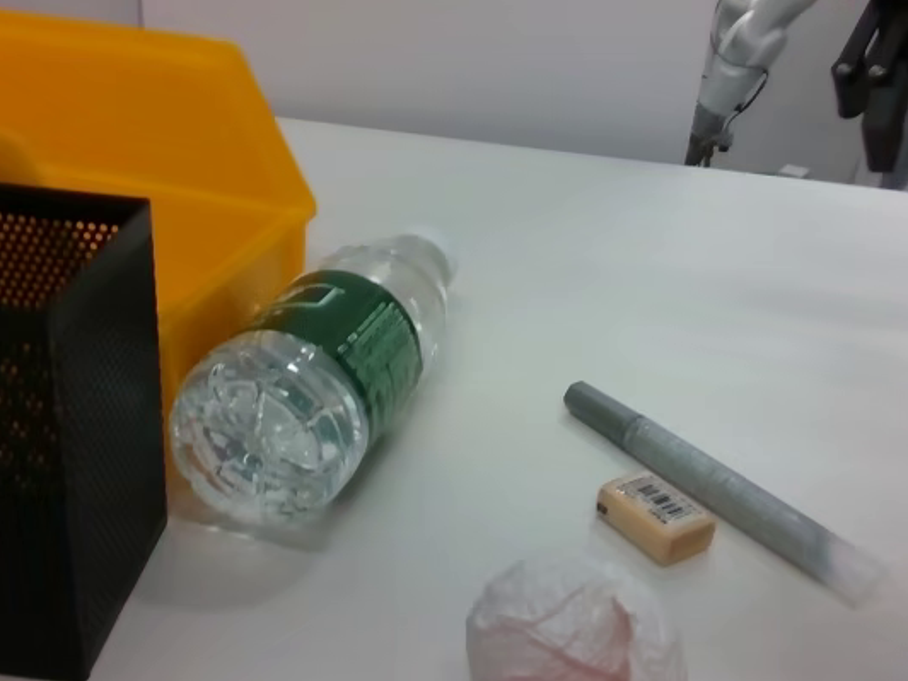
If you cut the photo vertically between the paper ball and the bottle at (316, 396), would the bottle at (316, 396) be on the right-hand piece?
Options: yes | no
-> no
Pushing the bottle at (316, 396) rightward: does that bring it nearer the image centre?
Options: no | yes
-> yes
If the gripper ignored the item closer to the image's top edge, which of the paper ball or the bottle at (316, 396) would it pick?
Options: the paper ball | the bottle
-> the paper ball
